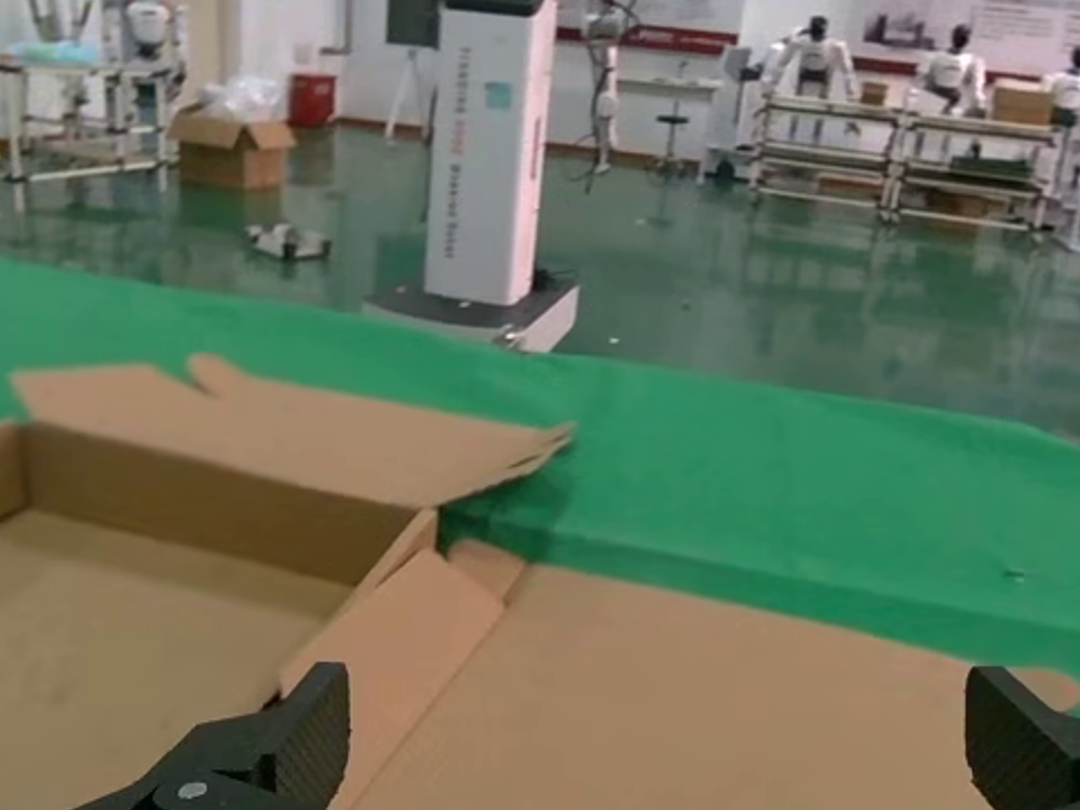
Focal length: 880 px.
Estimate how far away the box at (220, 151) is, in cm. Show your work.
True size ~ 62.9 cm
Edges: (178, 147), (283, 159)
Size in the image = sqrt((283 - 178)**2 + (159 - 147)**2) = 106 px
Distance from the camera = focal length * true size / size in the image = 880 * 62.9 / 106 = 522.2 cm
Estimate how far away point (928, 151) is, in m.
5.94
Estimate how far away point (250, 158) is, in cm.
543.3
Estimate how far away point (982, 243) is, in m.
5.53
